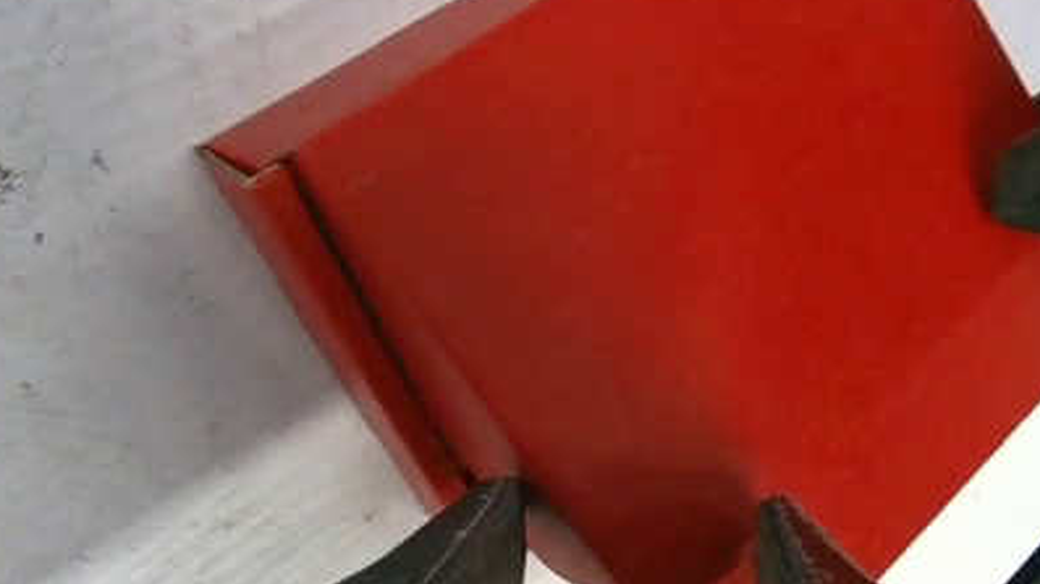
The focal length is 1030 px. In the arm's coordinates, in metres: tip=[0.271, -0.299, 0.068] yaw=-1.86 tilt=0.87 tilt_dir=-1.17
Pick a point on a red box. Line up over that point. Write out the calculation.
Red box: pixel (632, 237)
Where the gripper would land: (634, 509)
Error right in the picture ≈ 0.008 m
Error up in the picture ≈ 0.037 m
Picture right, in the arm's axes = (cos(yaw), sin(yaw)) = (cos(-1.86), sin(-1.86)) = (-0.285, -0.958)
Picture up, in the arm's axes = (-sin(yaw), cos(yaw)) = (0.958, -0.285)
Move = error right * picture right + error up * picture up = 0.008 * (-0.285, -0.958) + 0.037 * (0.958, -0.285) = (0.033, -0.018) m
New position = tip + move = (0.271, -0.299) + (0.033, -0.018) = (0.304, -0.317) m
Length of the move = sqrt(0.033^2 + (-0.018)^2) = 0.038 m
Lined up before the move (within 0.02 m)? 0.038 >= 0.02, so no
